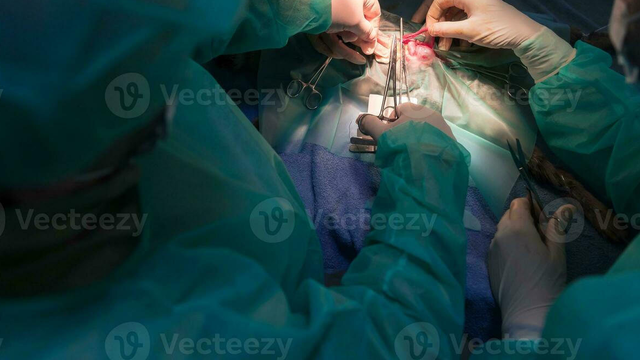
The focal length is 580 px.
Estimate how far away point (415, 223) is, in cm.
53.3
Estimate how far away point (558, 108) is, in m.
0.678
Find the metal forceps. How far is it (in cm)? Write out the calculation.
Location: (389, 84)
Endpoints: (367, 150), (403, 19)
Apparent size = √((403 - 367)² + (150 - 19)²) = 136 px
True size ≈ 17.6 cm
Depth = focal length × true size / apparent size = 580 × 17.6 / 136 = 75.1 cm
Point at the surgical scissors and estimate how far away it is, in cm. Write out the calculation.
Location: (530, 184)
Endpoints: (507, 140), (564, 232)
Apparent size = √((564 - 507)² + (232 - 140)²) = 108 px
True size ≈ 12.5 cm
Depth = focal length × true size / apparent size = 580 × 12.5 / 108 = 67.1 cm
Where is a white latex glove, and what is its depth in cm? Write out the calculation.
Location: (500, 30)
Endpoints: (432, 2), (570, 59)
Apparent size = √((570 - 432)² + (59 - 2)²) = 149 px
True size ≈ 18.3 cm
Depth = focal length × true size / apparent size = 580 × 18.3 / 149 = 71.2 cm
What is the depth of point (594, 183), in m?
0.666
